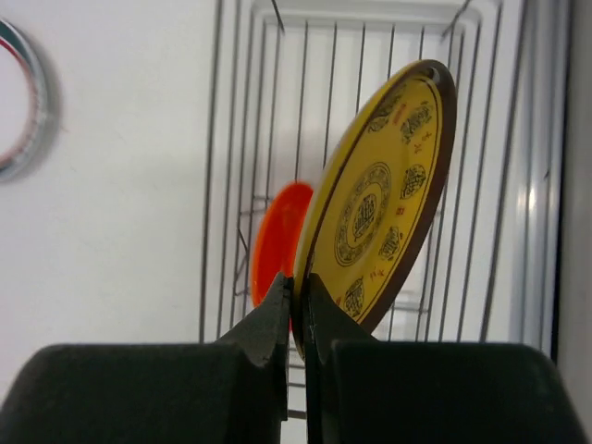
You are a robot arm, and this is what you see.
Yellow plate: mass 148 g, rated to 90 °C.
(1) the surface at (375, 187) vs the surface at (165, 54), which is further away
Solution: surface at (165, 54)
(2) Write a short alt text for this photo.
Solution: A gripper holds a patterned yellow plate over a white wire rack with a red-orange item in it.
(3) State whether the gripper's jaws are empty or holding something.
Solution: Holding a plate
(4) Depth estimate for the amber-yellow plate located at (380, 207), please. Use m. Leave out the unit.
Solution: 0.198
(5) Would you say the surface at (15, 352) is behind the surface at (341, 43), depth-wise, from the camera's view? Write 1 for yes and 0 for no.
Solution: 1
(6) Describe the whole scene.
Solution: A black gripper at the bottom of the view holds a yellow plate with dark decorative motifs and a brown rim, tilted on its edge. Behind it is a white wire rack with a red-orange item in it. A pale surface lies to the left, with part of a round, rimmed object at the upper left corner.
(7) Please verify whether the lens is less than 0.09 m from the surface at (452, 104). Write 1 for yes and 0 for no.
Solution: 0
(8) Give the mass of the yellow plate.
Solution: 148 g
